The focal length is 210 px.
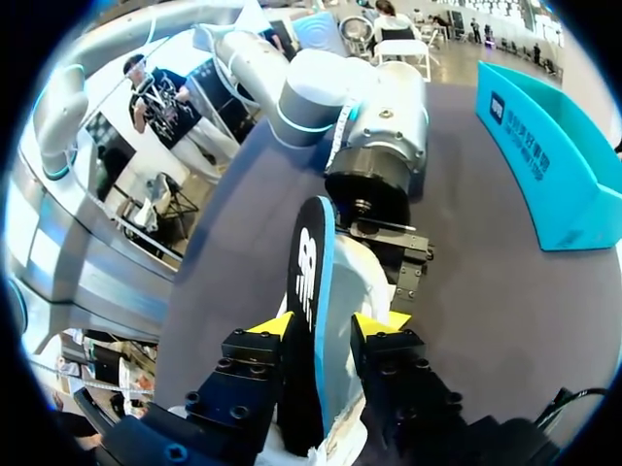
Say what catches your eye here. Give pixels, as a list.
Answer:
- insole [309,282]

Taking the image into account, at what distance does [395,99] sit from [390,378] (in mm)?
261

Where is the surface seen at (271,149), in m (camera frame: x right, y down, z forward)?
(-0.129, -0.218, 0.453)

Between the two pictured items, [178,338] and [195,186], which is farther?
[195,186]

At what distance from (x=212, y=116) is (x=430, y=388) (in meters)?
2.331

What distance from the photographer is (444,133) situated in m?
0.313

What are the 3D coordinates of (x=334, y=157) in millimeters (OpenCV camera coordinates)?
(8, -63, 151)

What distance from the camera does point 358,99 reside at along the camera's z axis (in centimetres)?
20.4

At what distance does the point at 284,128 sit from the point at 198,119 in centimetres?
150.7

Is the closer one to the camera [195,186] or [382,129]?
[382,129]

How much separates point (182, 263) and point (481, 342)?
0.521m

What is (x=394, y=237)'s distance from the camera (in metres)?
0.178

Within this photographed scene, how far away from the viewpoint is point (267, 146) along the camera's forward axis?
0.469 meters

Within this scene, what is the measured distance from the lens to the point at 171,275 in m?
0.639

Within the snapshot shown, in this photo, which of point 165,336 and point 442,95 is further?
point 442,95

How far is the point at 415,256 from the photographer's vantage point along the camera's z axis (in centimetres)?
17.0

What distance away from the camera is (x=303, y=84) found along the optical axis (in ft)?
0.652

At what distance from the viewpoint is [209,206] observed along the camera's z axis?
0.421m
